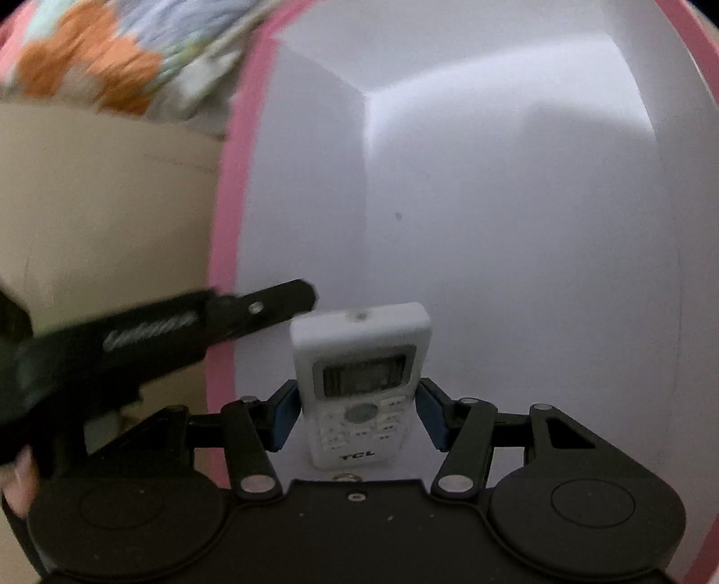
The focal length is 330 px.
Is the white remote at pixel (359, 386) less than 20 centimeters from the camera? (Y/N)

Y

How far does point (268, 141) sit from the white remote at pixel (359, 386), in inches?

Straight line: 5.7 inches.

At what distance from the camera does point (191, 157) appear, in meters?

It's 0.226 meters away.

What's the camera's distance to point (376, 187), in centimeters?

Somewhere near 23.1 centimeters.

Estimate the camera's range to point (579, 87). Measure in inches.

It's about 5.2 inches away.

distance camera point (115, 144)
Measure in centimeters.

The depth is 17.6 centimeters.

